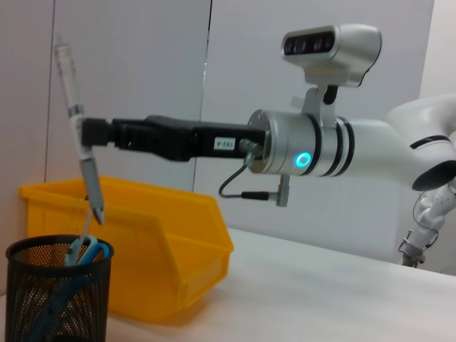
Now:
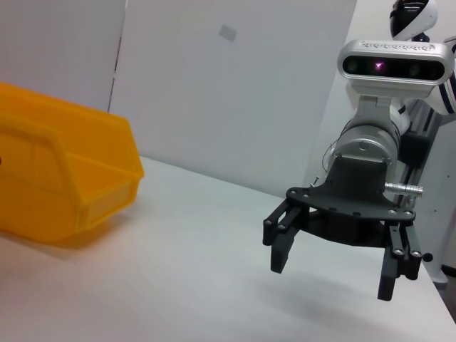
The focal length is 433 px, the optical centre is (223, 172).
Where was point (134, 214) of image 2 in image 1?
[227, 287]
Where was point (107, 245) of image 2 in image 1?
[206, 321]
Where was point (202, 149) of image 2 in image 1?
[285, 216]
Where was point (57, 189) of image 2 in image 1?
[159, 269]
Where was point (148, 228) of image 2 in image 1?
[243, 301]
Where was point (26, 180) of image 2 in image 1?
[131, 263]
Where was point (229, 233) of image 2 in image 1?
[325, 301]
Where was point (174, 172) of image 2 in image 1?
[260, 241]
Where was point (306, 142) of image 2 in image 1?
[393, 198]
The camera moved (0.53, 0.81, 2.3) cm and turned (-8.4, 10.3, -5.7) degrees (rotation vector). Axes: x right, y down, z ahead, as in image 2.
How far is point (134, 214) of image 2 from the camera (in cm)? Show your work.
Match in image 1: (227, 287)
Lens distortion: small
With the camera's turn undone = (227, 287) rotated by (8.4, -10.3, 5.7) degrees = (141, 218)
Disparity in x = 141 − 134 = 7 px, too small to triangulate
Estimated depth ≈ 56.0 cm
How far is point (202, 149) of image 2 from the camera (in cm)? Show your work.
Match in image 1: (285, 216)
Lens distortion: small
With the camera's turn undone = (285, 216) rotated by (8.4, -10.3, 5.7) degrees = (205, 154)
Disparity in y = 154 − 149 = 5 px, too small to triangulate
Estimated depth ≈ 83.4 cm
